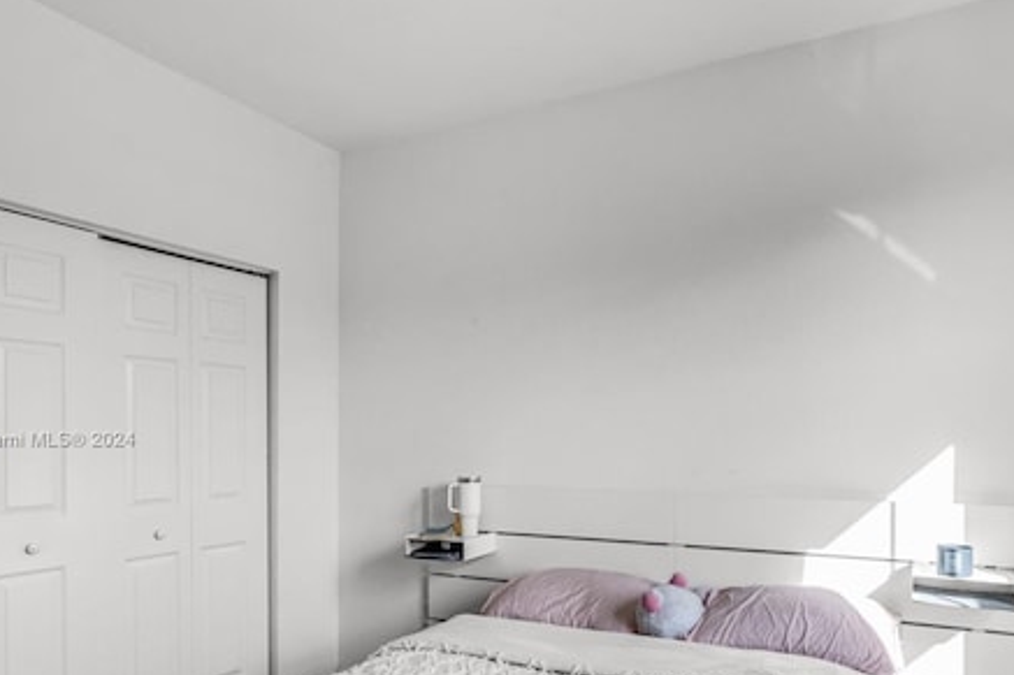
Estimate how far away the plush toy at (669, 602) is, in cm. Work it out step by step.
Opposite edges: (634, 610), (705, 610)
Actual size ~ 23.5 cm
Size in the image = 705 - 634 = 71 px
Focal length ~ 770 px
Depth = focal length * actual size / size in the image = 770 * 23.5 / 71 = 254.9 cm
